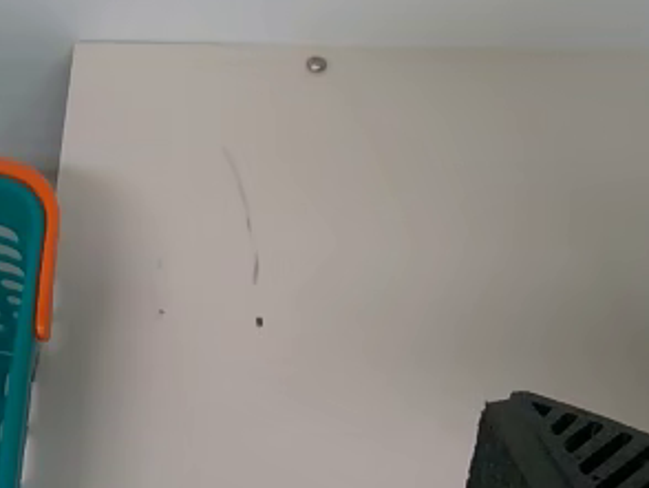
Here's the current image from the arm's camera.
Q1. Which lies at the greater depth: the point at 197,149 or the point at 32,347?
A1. the point at 197,149

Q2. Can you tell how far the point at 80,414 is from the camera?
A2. 453 mm

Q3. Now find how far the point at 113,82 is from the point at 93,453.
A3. 262 mm

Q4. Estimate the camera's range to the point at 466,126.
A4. 596 mm

